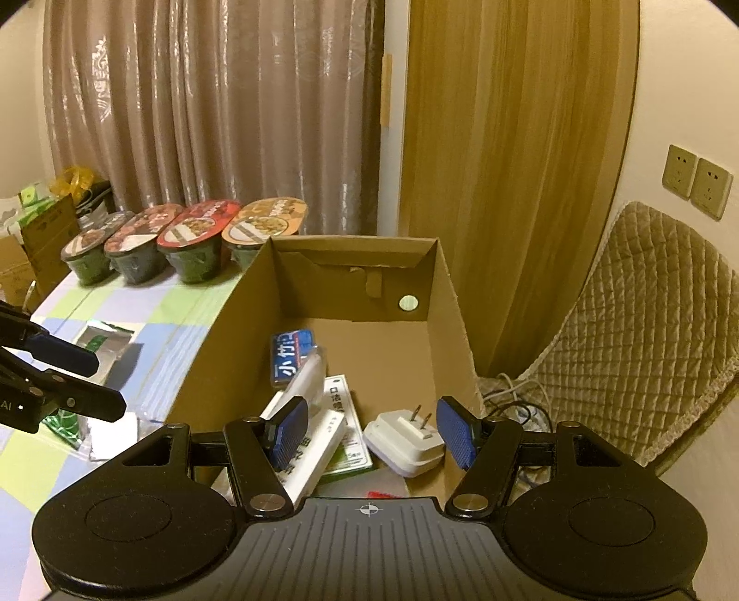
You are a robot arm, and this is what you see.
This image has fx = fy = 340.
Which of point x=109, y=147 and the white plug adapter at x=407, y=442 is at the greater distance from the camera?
point x=109, y=147
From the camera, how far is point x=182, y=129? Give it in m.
about 1.024 meters
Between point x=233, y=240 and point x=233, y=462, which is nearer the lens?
point x=233, y=462
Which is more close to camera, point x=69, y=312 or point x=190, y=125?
point x=69, y=312
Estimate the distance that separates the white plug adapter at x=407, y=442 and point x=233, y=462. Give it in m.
about 0.196 meters
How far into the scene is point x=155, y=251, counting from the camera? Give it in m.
about 0.479 meters
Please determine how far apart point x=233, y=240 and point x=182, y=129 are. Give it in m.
about 0.983 meters
